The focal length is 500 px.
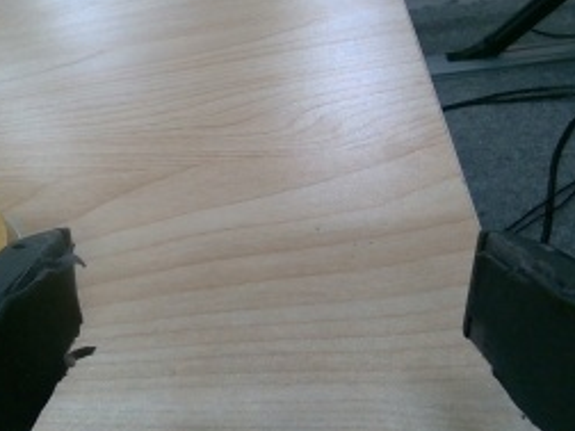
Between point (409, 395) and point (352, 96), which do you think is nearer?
point (409, 395)

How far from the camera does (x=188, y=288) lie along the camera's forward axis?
0.467 feet

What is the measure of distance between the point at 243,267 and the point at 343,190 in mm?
42

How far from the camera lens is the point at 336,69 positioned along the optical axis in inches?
8.24

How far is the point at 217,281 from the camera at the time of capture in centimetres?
14.3

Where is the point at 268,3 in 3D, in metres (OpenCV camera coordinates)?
(-0.011, -0.109, 0.258)

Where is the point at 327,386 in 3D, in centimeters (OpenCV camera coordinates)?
(0.9, 4.1, 11.9)

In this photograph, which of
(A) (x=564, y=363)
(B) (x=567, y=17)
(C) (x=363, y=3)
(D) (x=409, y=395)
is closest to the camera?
(A) (x=564, y=363)

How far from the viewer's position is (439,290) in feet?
0.44

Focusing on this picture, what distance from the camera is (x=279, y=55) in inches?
8.75

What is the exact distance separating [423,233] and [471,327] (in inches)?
2.17

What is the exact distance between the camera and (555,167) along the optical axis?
102.6cm

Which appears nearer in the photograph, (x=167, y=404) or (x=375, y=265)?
(x=167, y=404)

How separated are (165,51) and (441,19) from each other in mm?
1357

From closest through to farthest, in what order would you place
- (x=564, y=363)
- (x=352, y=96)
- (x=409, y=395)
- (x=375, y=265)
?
(x=564, y=363)
(x=409, y=395)
(x=375, y=265)
(x=352, y=96)

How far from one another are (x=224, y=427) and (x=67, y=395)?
0.143ft

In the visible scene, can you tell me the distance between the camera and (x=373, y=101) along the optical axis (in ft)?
0.63

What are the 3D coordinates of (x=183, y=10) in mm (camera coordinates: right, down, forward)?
(-57, -111, 266)

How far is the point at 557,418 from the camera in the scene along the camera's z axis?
0.07 m

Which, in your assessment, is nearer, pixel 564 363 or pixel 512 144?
pixel 564 363

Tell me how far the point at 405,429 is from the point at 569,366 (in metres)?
0.05

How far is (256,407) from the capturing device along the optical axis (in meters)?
0.12

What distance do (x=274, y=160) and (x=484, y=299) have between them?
0.329 ft
